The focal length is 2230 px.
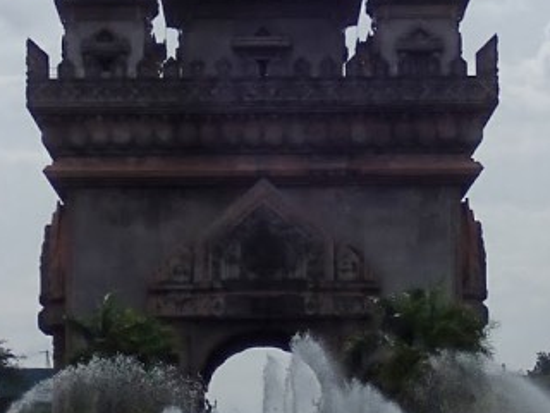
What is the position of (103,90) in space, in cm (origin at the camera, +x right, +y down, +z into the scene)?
(-495, -336, 6438)

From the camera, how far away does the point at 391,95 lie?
63738 mm

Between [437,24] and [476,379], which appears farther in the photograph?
[437,24]

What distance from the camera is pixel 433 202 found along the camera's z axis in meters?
64.4

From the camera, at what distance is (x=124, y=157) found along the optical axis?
64562 millimetres

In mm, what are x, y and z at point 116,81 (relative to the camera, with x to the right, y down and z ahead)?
(-4608, -3612, 64438)

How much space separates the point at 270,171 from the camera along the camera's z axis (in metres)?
64.2

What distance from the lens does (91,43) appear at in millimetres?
67966

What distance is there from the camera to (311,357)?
60514 mm

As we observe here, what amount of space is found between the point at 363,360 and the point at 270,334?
566cm

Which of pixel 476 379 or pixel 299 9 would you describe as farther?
pixel 299 9

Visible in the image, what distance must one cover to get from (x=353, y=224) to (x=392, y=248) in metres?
1.34

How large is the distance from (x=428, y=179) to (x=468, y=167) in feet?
3.90

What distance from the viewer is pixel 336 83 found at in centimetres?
6380

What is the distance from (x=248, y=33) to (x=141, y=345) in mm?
13404

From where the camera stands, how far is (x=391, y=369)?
183 ft

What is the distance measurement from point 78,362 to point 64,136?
26.6 feet

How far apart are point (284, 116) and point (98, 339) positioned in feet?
30.3

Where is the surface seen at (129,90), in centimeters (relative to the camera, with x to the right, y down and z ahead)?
(-421, -336, 6438)

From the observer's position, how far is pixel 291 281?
206ft
